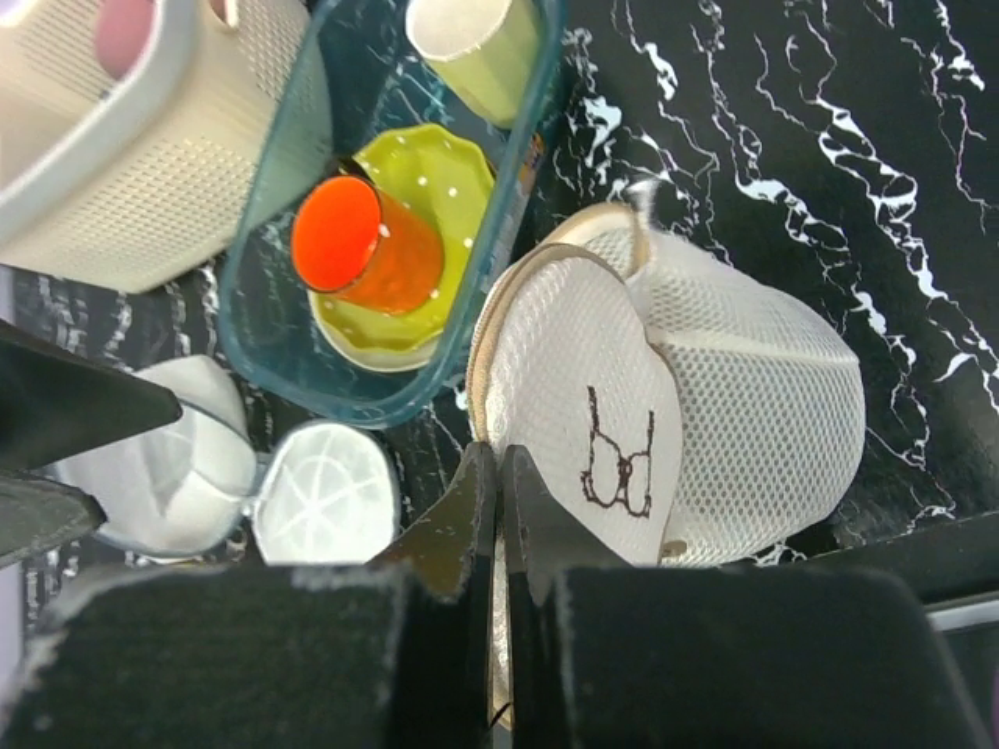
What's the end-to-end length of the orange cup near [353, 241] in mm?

115

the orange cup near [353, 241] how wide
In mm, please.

81

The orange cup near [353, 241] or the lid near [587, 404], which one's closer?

lid

